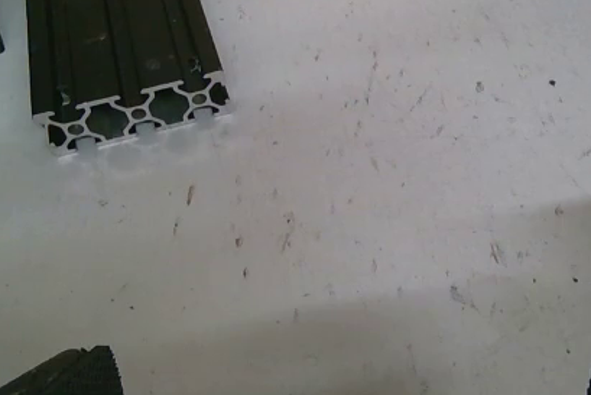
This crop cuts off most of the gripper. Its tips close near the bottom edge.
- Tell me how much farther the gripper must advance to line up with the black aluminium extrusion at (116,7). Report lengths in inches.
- 5 inches
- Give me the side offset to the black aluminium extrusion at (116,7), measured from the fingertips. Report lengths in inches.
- 3 inches left
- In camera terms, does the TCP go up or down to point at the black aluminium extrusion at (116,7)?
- up
